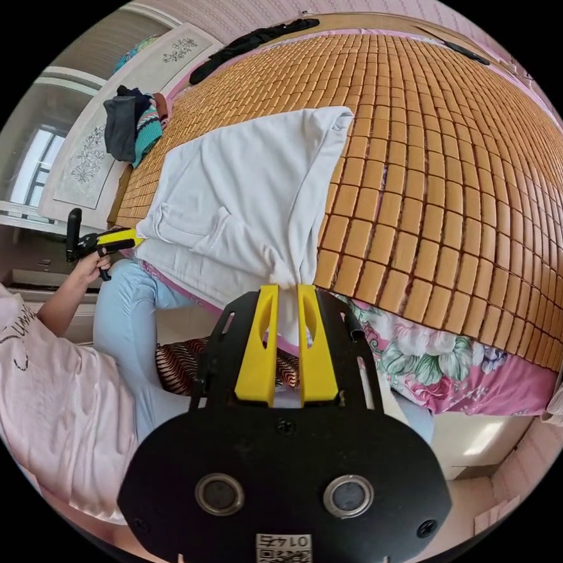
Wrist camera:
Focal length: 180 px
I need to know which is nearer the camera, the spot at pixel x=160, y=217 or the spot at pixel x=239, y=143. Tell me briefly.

Should be the spot at pixel x=239, y=143.

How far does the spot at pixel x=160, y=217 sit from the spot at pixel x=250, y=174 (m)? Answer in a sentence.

The distance is about 0.224 m.

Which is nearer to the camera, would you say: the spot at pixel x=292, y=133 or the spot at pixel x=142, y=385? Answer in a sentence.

The spot at pixel x=292, y=133 is closer to the camera.

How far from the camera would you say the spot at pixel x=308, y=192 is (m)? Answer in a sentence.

I'd say 0.166 m.

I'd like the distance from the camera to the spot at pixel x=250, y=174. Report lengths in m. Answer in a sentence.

It's roughly 0.213 m from the lens.

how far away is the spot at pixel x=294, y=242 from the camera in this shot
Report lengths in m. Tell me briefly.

Maybe 0.168 m.

